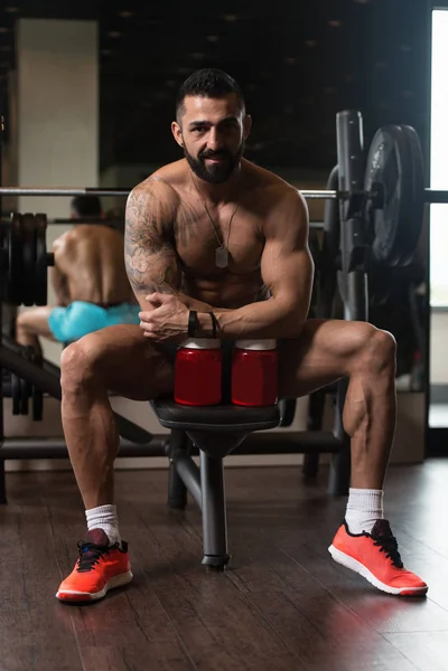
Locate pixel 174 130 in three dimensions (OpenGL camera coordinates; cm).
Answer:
(-13, 53, -257)

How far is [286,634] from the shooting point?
2084 millimetres

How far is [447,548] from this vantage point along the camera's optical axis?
284 centimetres

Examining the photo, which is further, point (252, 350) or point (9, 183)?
point (9, 183)

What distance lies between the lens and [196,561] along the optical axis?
269 cm

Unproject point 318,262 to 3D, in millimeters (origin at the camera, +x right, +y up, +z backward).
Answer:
(354, 275, -3756)

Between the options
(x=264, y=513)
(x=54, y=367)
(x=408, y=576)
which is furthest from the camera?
(x=54, y=367)

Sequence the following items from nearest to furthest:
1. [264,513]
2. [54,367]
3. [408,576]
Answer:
1. [408,576]
2. [264,513]
3. [54,367]

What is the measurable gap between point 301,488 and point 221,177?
1.63 metres

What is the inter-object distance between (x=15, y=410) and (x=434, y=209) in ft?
6.90

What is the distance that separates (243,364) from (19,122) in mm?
2287

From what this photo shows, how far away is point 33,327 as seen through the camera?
14.0ft

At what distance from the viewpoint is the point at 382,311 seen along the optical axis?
4504mm

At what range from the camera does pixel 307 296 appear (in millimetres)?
2553

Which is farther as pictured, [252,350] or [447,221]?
[447,221]

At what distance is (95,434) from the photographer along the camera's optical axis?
244 cm

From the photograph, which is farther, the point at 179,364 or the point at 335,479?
the point at 335,479

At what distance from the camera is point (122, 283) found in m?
4.14

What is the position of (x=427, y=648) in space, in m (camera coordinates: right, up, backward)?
(0.41, -0.63, -2.01)

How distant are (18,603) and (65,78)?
8.73 ft

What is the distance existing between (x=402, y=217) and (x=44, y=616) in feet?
5.54

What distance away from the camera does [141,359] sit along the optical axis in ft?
8.22

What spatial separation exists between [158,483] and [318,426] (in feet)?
2.31
